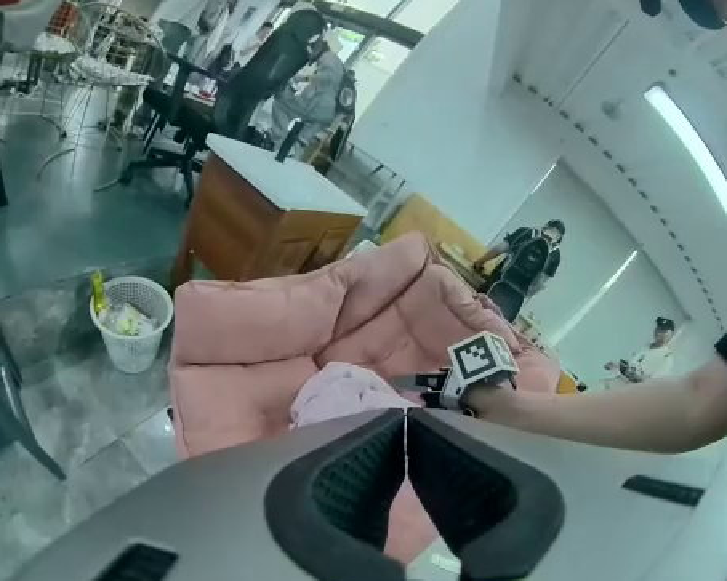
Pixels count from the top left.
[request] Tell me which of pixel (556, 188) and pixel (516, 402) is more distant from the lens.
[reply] pixel (556, 188)
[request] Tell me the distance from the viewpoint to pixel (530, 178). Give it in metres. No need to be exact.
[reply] 2.4
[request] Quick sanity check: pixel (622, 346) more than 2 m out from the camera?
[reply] yep
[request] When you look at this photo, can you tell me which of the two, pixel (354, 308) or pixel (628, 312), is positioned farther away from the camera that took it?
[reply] pixel (628, 312)
